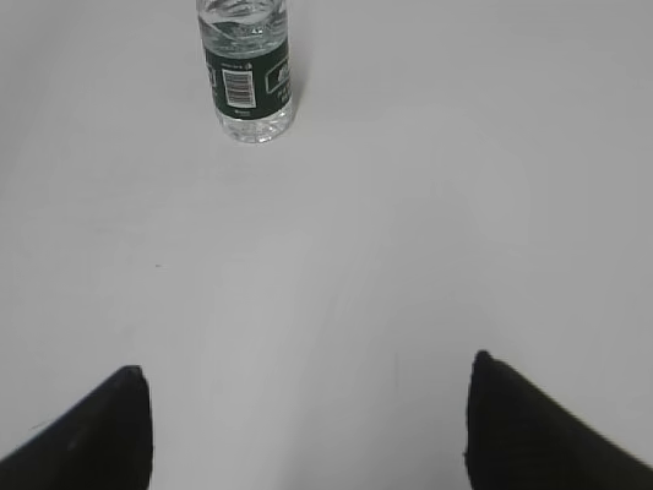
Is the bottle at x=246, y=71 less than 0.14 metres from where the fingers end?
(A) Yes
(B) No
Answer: (B) No
